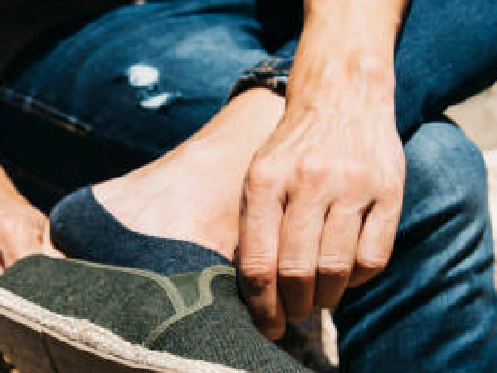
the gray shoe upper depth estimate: 25.3in
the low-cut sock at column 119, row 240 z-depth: 28.7in
